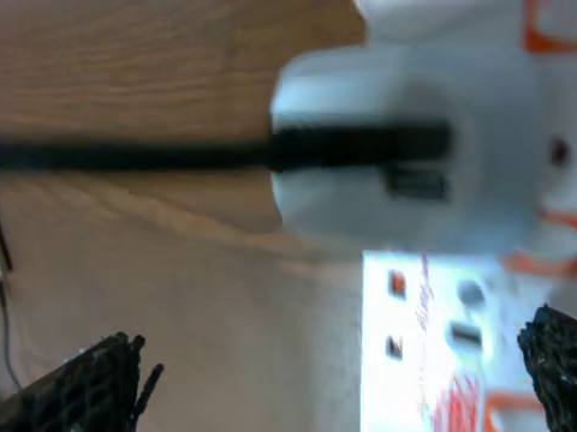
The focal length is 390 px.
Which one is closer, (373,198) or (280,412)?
(373,198)

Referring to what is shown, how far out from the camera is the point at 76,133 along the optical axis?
294 mm

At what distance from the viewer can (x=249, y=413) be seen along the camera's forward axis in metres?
0.227

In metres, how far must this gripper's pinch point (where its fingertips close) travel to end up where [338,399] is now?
0.104

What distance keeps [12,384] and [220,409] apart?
0.425 metres

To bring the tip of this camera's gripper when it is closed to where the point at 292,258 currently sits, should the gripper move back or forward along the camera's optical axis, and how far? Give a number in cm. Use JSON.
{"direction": "forward", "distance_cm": 9.0}

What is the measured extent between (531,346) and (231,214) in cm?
15.0

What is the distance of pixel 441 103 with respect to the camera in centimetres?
7.2

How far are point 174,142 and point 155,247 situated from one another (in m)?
0.073

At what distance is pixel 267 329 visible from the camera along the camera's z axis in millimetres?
205

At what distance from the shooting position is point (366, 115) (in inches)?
3.22

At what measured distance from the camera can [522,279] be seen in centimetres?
10.1

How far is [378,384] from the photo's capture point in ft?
0.448

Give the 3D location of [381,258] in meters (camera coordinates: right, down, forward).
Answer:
(0.031, 0.014, 0.126)

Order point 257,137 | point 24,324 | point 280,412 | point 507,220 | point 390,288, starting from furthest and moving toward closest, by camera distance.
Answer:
point 24,324, point 280,412, point 257,137, point 390,288, point 507,220

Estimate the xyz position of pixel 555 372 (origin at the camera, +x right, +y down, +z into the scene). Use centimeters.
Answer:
(5.7, 3.4, 7.9)

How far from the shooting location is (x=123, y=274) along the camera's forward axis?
0.948ft

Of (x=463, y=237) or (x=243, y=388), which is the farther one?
(x=243, y=388)

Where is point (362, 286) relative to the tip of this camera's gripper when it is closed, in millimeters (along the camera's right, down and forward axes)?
(25, -5, 68)

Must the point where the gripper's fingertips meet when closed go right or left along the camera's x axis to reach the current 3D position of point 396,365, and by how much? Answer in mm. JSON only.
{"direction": "right", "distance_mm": 30}

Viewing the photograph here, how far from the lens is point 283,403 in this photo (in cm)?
20.8

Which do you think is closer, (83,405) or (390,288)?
(83,405)

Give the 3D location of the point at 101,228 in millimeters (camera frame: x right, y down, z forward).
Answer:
(-137, 9, 297)

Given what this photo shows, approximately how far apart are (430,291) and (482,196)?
51 millimetres

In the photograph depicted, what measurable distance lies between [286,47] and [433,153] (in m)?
0.116

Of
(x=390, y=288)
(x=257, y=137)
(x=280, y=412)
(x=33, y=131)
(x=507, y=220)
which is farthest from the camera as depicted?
(x=33, y=131)

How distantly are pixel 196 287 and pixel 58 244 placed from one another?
184 mm
